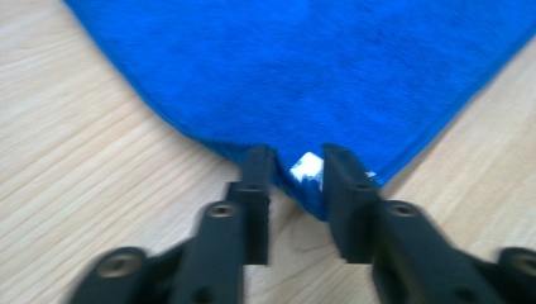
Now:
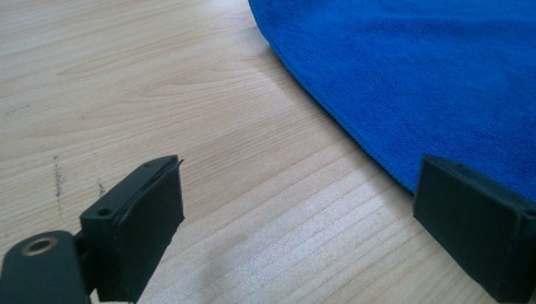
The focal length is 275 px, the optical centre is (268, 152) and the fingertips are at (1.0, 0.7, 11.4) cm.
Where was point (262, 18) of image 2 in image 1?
out of view
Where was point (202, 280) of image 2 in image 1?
out of view
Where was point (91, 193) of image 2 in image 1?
out of view
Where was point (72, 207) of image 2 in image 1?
out of view
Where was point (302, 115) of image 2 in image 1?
[105, 79]
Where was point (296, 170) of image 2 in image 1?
[86, 132]
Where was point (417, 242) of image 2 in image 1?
[184, 177]
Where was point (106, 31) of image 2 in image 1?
out of view
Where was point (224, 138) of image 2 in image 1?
[21, 116]
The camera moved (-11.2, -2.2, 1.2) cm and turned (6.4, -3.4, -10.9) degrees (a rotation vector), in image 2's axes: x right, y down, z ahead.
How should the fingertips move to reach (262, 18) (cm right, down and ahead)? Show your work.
Same point in image 1: out of view, so can't triangulate
Estimated depth ≈ 21.7 cm
Right of the camera = (x − centre x) × depth / focal length = (262 − 268) × 21.7 / 275 = -0.5 cm
Down from the camera = (y − centre y) × depth / focal length = (18 − 152) × 21.7 / 275 = -10.6 cm
From the fingertips = (right, down, depth) − fingertips = (-0.5, -10.6, 21.7) − (1.0, 0.7, 11.4) = (-1.5, -11.3, 10.3) cm
Would closing now pinch that exact spot? no
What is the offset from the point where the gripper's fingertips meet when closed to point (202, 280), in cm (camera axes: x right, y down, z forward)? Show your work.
Same point in image 1: out of view, so can't triangulate
Estimated depth ≈ 12.3 cm
Right of the camera = (x − centre x) × depth / focal length = (202 − 268) × 12.3 / 275 = -3.0 cm
Down from the camera = (y − centre y) × depth / focal length = (280 − 152) × 12.3 / 275 = 5.7 cm
From the fingertips = (right, down, depth) − fingertips = (-3.0, 5.7, 12.3) − (1.0, 0.7, 11.4) = (-4.0, 5.0, 0.9) cm
Would closing now pinch that exact spot? no
